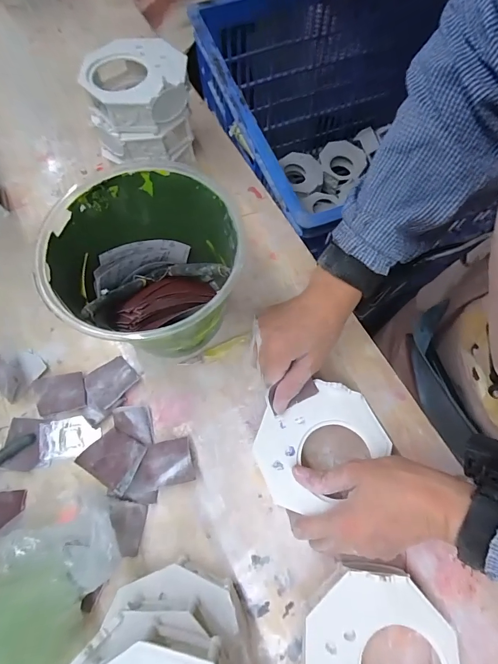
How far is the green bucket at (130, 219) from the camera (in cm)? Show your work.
Edges: (35, 258), (241, 258)
Actual size ≈ 20.5 cm
Apparent size = 241 - 35 = 206 px
Focal length ≈ 350 px
Distance = focal length · actual size / apparent size = 350 · 20.5 / 206 = 34.8 cm
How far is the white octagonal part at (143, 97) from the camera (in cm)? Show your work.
Edges: (78, 82), (188, 82)
Actual size ≈ 12.7 cm
Apparent size = 188 - 78 = 110 px
Distance = focal length · actual size / apparent size = 350 · 12.7 / 110 = 40.4 cm
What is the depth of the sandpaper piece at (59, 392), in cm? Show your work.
Edges: (36, 403), (85, 393)
Actual size ≈ 5.3 cm
Apparent size = √((85 - 36)² + (403 - 393)²) = 50 px
Distance = focal length · actual size / apparent size = 350 · 5.3 / 50 = 37.1 cm
